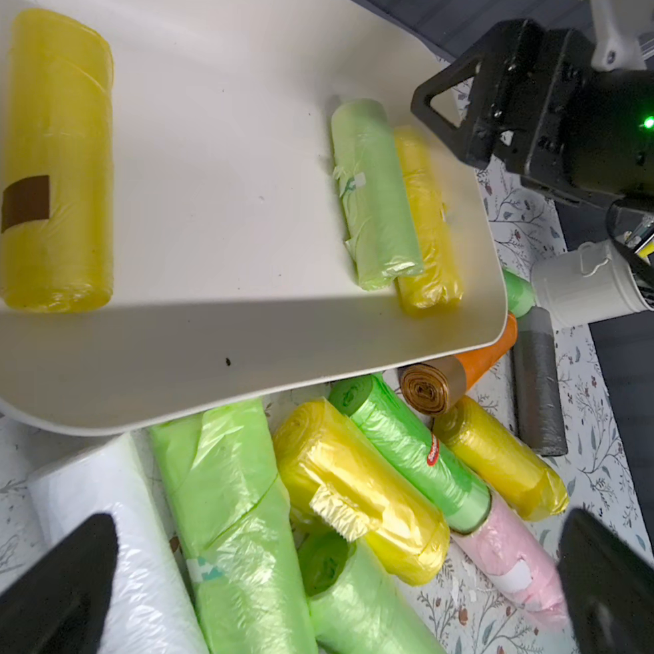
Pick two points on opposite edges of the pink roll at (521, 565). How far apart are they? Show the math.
Physical size ≈ 4.7 cm
Edges: (498, 588), (541, 546)
Size in the image = √((541 − 498)² + (588 − 546)²) = 60 px
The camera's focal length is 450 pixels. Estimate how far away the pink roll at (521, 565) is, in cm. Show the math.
Distance = focal length × physical size ÷ size in the image = 450 × 4.7 ÷ 60 = 35.2 cm
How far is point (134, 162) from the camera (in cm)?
26.6
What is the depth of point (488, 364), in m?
0.393
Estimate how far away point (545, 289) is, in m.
0.570
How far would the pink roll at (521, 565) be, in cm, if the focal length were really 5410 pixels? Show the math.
Distance = focal length × physical size ÷ size in the image = 5410 × 4.7 ÷ 60 = 423.8 cm
